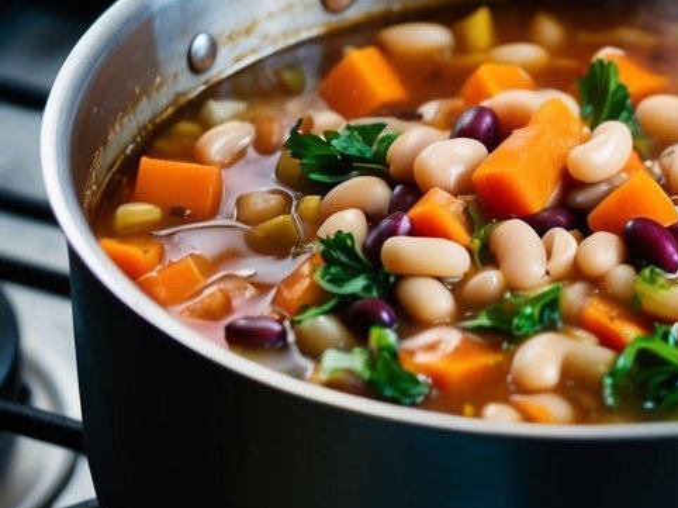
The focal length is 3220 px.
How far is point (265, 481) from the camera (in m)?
0.58
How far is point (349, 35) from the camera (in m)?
0.77
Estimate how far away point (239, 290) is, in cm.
68.8
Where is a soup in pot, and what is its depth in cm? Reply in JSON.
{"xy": [588, 213], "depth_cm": 70.2}
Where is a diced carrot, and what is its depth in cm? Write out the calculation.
Position in the image: (529, 162)
Edge pixels: (488, 214), (571, 110)
Span in the image = sqrt((571 - 488)**2 + (214 - 110)**2) = 133 px
True span ~ 2.9 cm
Distance = focal length * true span / span in the image = 3220 * 2.9 / 133 = 70.2 cm
